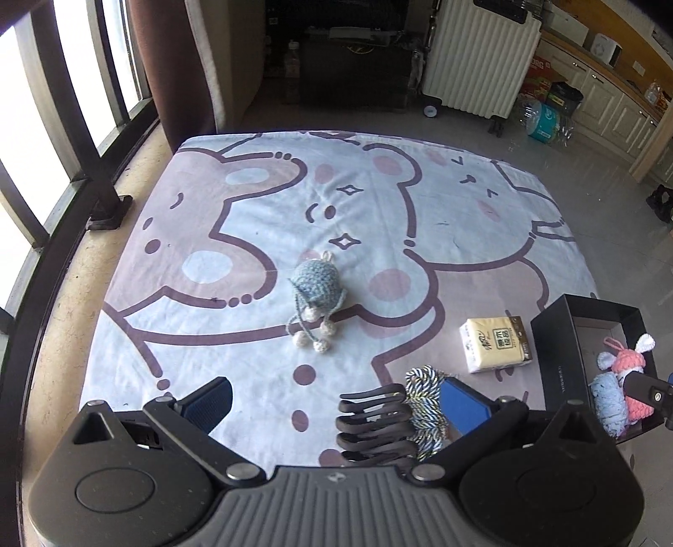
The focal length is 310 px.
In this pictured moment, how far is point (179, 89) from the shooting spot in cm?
38.9

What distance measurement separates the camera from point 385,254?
0.371 m

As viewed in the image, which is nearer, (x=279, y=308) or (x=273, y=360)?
(x=273, y=360)

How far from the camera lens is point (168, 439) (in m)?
0.070

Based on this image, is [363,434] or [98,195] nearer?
[363,434]

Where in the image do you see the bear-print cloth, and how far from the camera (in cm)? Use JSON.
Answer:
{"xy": [253, 202], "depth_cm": 40.2}

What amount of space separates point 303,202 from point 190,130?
1.002ft

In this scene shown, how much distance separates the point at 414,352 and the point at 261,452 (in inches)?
7.03

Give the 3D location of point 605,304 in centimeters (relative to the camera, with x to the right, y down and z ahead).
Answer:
(34.8, -0.4, 29.5)

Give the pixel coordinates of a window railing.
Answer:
[63,139]

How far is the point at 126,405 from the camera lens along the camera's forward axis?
263 mm

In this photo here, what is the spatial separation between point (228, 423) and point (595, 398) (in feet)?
1.410

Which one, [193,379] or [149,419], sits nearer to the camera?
[149,419]

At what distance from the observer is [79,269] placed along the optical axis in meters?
0.396

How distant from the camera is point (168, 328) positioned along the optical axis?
1.010ft

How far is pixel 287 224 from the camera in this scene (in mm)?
383

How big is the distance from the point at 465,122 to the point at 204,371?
1187 mm

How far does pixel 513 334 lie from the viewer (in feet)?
0.995

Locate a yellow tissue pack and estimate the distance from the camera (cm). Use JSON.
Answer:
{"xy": [496, 343], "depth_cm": 29.7}

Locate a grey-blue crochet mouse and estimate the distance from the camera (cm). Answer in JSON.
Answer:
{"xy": [318, 286], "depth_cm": 28.6}

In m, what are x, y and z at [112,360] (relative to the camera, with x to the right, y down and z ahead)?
(-0.251, 0.060, 0.286)
